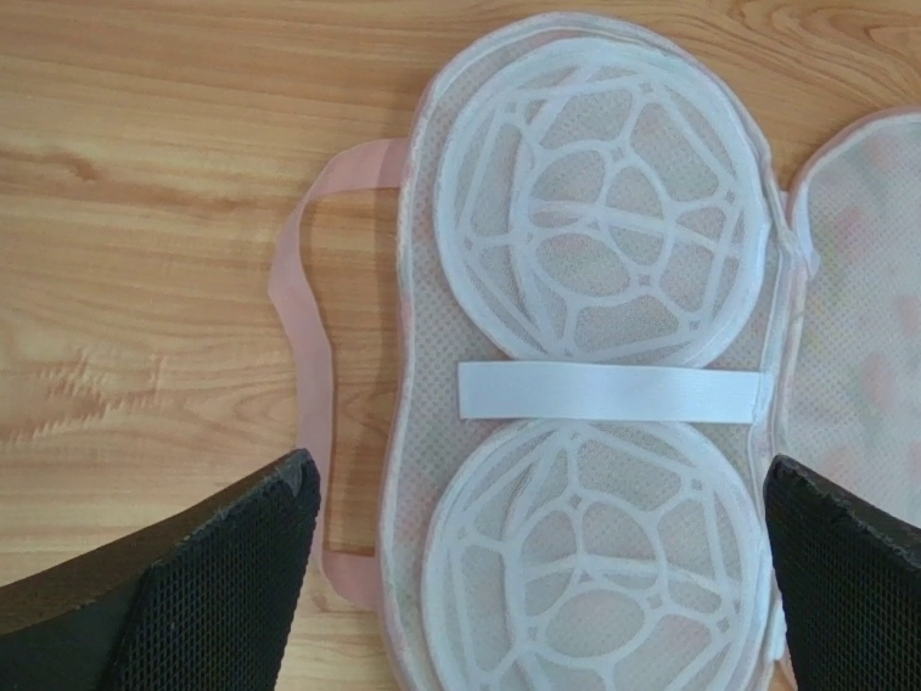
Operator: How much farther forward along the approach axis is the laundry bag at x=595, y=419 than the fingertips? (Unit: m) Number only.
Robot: 0.111
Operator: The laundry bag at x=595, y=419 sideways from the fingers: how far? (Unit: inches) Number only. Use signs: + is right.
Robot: 0.8
